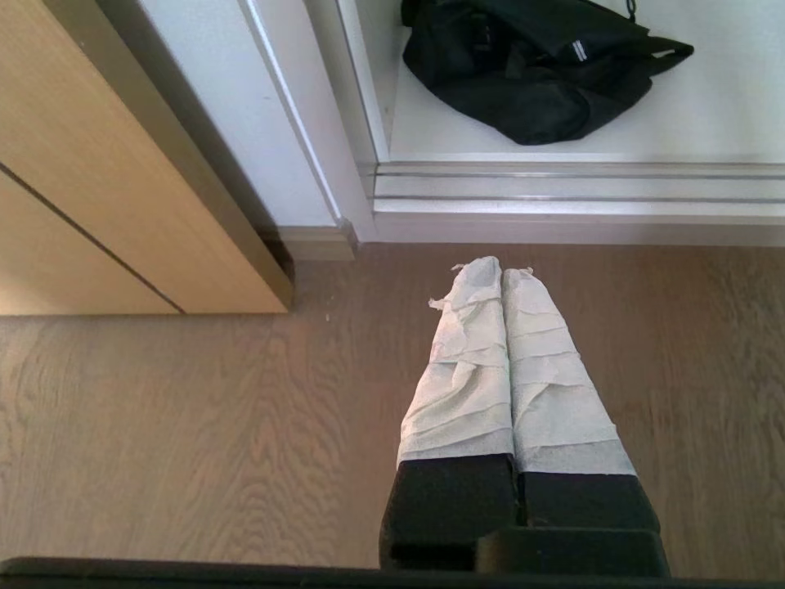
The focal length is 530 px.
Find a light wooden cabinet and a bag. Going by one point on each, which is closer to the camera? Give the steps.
Light wooden cabinet: pixel (43, 163), depth ≈ 44.1 cm
Bag: pixel (534, 65), depth ≈ 72.2 cm
Compare the depths: 44.1 < 72.2
Answer: light wooden cabinet
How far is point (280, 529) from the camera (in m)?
0.639
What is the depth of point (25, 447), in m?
0.698
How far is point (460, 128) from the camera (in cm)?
79.5
